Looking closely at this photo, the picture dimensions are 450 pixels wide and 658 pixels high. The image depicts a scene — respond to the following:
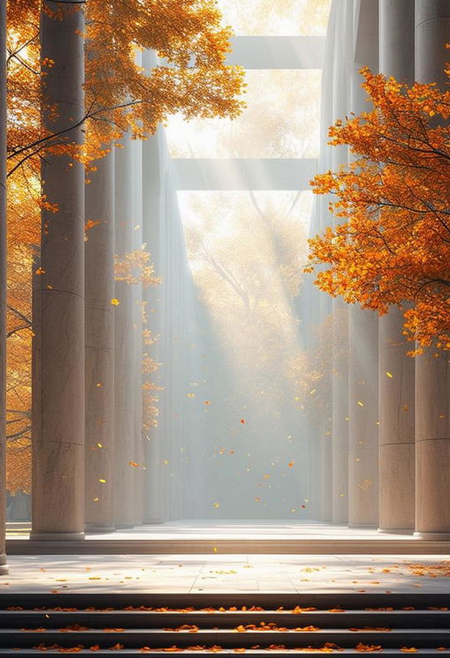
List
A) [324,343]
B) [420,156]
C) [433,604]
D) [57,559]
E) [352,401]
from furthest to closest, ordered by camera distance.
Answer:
[324,343] → [352,401] → [57,559] → [420,156] → [433,604]

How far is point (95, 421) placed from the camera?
24669 millimetres

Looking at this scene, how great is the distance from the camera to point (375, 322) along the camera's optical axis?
31814 millimetres

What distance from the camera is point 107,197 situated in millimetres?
25200

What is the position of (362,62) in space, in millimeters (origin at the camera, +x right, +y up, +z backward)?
(4464, 8681, -34694)

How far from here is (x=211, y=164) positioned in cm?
5915

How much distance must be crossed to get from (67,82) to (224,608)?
12.0m

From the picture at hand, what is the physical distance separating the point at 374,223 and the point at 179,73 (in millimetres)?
5237

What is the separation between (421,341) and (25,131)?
24.4 ft

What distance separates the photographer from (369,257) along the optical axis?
14232mm

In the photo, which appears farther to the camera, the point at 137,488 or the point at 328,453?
the point at 328,453

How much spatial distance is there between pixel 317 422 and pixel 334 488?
20.5 ft

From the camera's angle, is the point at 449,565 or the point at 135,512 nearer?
the point at 449,565

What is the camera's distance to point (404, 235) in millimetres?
14304

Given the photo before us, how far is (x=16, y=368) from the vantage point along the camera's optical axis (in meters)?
29.7

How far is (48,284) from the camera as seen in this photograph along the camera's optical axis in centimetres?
1927

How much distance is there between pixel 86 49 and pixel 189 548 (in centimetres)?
1038

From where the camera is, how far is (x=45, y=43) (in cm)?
1963

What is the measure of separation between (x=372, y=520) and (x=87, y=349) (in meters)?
11.8

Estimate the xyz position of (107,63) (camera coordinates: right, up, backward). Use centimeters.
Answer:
(-205, 464, -1867)

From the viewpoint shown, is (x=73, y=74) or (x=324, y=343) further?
(x=324, y=343)

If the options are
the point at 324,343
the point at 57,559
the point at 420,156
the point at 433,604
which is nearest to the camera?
the point at 433,604

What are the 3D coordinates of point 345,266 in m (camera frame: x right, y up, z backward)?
(1.63, 0.84, -14.49)
